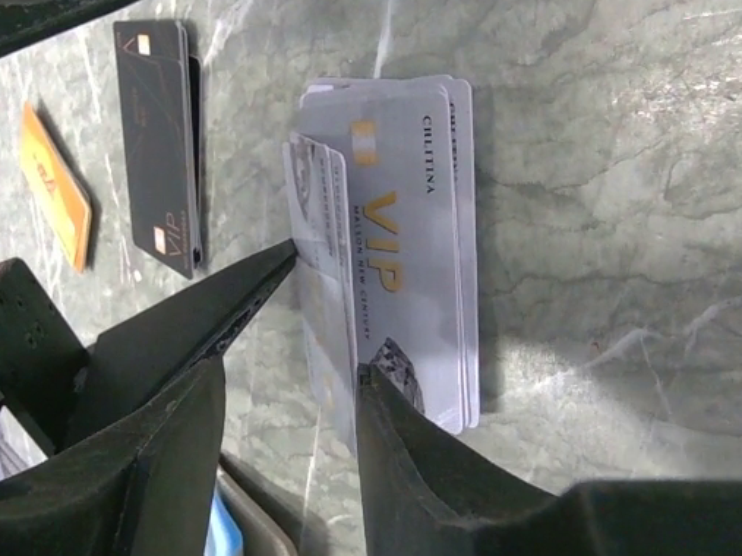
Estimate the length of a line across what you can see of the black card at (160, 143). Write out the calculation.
True size ~ 9.7 cm
Edges: (149, 21), (172, 267)
Size in pixels = sqrt((172 - 149)**2 + (267 - 21)**2) = 247 px
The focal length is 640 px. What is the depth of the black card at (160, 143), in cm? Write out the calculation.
Depth = focal length * true size / size in pixels = 640 * 9.7 / 247 = 25.1 cm
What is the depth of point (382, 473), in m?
0.09
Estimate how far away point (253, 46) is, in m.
0.20
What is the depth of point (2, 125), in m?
0.44
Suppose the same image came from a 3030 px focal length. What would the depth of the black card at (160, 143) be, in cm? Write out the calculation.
Depth = focal length * true size / size in pixels = 3030 * 9.7 / 247 = 119.0 cm
